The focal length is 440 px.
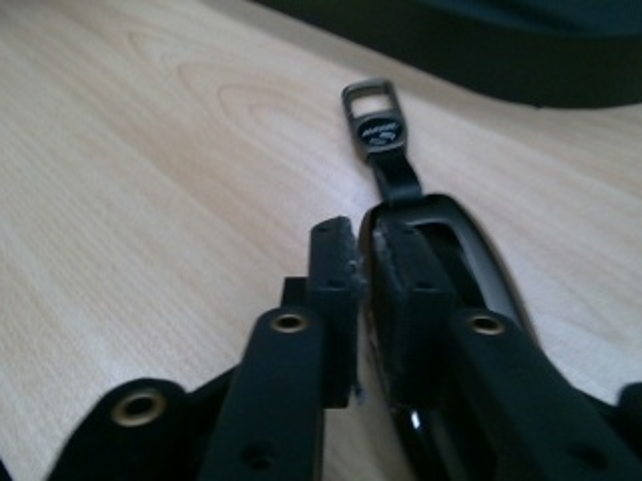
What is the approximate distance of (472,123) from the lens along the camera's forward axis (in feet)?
0.533

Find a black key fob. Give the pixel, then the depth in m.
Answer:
[482, 263], 0.100 m

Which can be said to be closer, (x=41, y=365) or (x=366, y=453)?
(x=366, y=453)

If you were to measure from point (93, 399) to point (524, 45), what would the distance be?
6.89 inches

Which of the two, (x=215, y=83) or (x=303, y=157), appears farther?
(x=215, y=83)

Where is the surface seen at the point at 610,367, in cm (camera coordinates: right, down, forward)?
(7.5, 3.3, 11.1)

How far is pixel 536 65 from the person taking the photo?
0.489 ft

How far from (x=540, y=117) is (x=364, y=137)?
6.7 cm

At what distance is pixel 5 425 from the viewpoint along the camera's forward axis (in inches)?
4.85

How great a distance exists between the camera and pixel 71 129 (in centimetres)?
19.0

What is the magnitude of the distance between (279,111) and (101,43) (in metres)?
0.117

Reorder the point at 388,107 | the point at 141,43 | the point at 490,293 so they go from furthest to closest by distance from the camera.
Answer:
the point at 141,43 > the point at 388,107 > the point at 490,293

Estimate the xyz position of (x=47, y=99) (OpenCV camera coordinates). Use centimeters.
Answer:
(-12.8, -6.6, 20.5)

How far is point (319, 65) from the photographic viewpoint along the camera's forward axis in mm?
192

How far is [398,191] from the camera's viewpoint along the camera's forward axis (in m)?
0.124

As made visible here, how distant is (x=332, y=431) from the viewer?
11.0 cm

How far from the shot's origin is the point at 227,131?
0.580 feet
